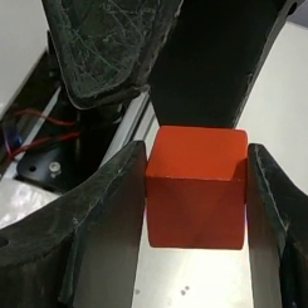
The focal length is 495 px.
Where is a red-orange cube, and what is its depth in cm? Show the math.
Position in the image: (197, 196)
Edge pixels: (194, 248), (198, 126)
Size in the image = √((198 − 194)² + (248 − 126)²) = 122 px
Actual size ≈ 3.8 cm
Depth = focal length × actual size / size in the image = 495 × 3.8 / 122 = 15.4 cm
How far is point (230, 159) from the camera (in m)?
0.15
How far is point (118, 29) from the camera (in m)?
0.10
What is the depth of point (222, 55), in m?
0.18
